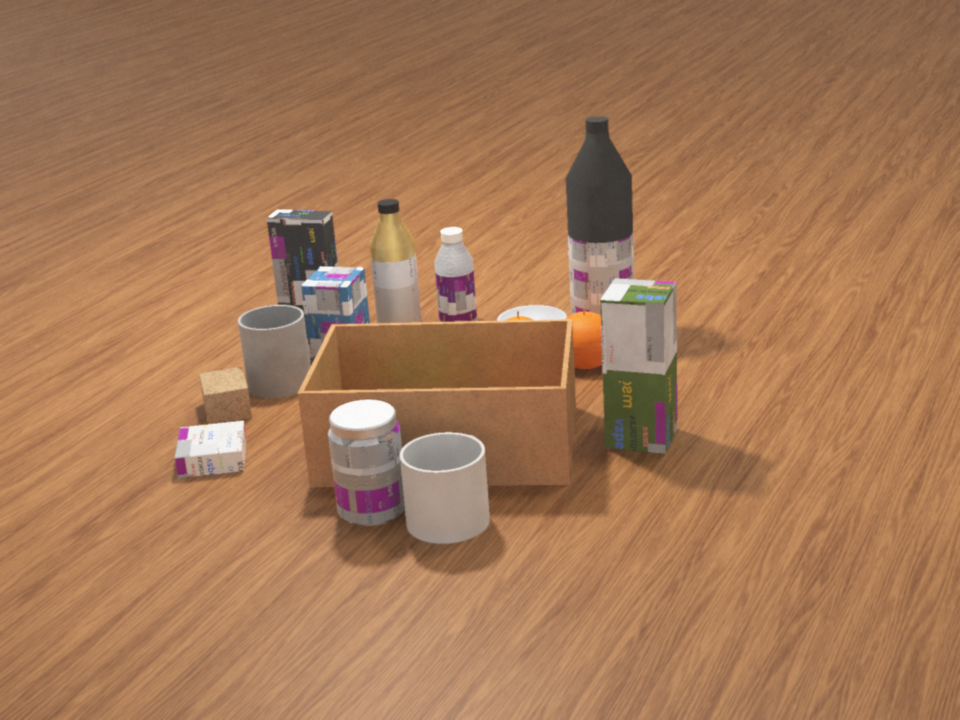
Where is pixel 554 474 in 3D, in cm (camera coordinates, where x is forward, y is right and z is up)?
(159.5, 8.4, -12.9)

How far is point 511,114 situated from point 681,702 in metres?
2.120

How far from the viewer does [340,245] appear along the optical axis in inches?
95.12

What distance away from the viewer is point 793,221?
2378mm

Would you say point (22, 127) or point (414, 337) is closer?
point (414, 337)

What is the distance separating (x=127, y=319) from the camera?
2.161 metres

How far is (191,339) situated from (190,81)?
1.819 m

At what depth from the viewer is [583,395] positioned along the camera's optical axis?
1.810m

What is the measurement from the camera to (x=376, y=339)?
176.2 cm

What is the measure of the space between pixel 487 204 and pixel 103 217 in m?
0.724

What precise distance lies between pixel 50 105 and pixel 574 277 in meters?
2.106

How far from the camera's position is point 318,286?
1.892 m

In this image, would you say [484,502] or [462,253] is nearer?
[484,502]

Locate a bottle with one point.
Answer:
(598, 218)

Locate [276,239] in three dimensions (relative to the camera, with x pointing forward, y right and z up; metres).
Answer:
(1.997, -0.287, 0.170)

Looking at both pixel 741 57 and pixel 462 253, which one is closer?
pixel 462 253

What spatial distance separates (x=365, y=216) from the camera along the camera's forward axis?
2.555 m

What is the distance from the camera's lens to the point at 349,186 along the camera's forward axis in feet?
8.975
